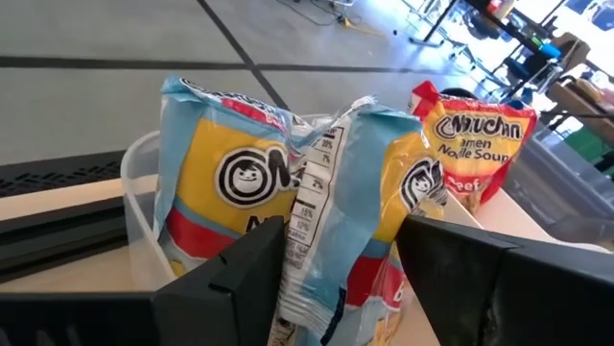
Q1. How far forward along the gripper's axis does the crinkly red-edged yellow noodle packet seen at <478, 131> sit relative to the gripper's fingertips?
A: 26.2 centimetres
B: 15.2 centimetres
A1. B

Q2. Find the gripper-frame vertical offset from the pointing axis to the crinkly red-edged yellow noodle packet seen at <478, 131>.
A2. up by 0.4 centimetres

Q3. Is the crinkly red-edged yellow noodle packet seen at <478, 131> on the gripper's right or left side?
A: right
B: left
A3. A

